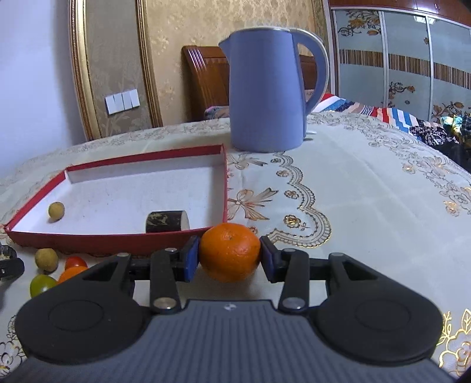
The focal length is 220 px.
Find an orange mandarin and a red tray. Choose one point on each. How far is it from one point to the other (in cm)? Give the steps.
Orange mandarin: at (229, 251), depth ≈ 11.8 cm
Red tray: at (117, 237), depth ≈ 17.2 cm
Offset across the image ≈ 9.9 cm
Depth offset = 17.2 − 11.8 = 5.4 cm
Total distance = √(offset across the image² + depth offset²) = √(9.9² + 5.4²) = 11.3 cm
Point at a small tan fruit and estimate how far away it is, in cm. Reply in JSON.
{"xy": [56, 211], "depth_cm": 24.6}
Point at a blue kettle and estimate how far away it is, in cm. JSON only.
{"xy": [272, 94], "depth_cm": 35.2}
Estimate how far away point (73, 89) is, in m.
0.804
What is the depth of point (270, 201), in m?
0.252
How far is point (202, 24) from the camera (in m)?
1.146
